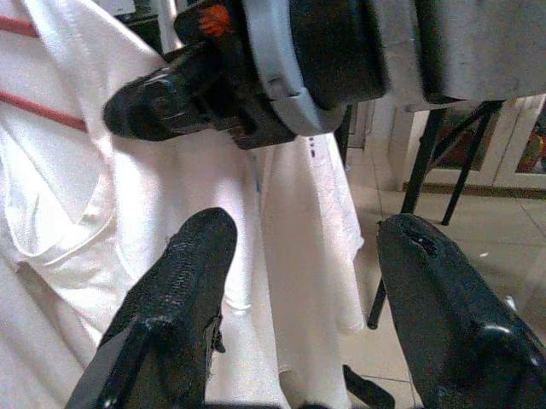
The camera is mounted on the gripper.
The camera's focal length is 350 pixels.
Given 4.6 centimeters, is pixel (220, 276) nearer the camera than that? No
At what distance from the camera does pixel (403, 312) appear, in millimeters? That's 81 millimeters.
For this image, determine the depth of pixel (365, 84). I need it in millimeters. Pixel (365, 84) sits about 114 millimeters away.
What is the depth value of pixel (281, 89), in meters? Roughly 0.116 meters.
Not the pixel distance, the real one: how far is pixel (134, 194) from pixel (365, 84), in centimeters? Approximately 12.8 centimeters.
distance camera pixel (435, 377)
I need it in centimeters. The camera is 6.5 centimeters from pixel (435, 377).
